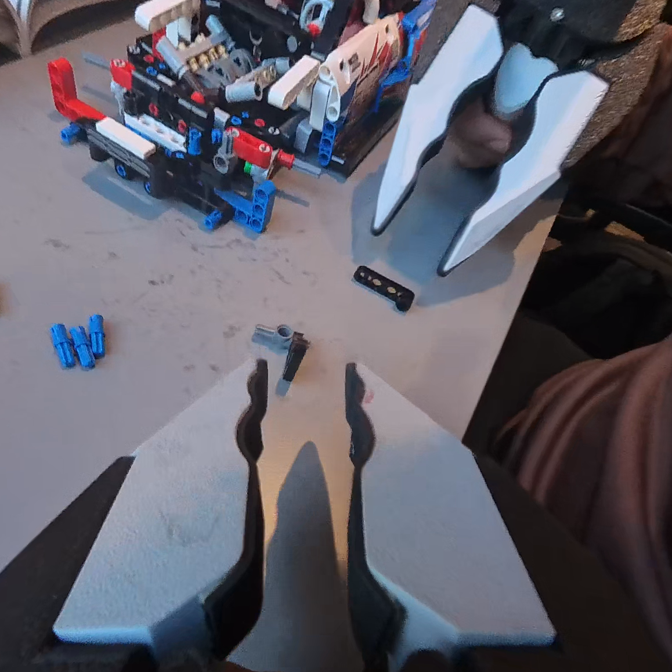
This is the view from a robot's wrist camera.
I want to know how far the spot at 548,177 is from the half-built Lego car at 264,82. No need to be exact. 14 cm
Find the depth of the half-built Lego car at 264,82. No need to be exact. 25 cm
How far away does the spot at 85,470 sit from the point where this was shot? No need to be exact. 14 cm
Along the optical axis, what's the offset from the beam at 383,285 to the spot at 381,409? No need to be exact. -13 cm
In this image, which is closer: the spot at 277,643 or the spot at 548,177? the spot at 277,643
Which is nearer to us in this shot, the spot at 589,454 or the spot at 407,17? the spot at 589,454
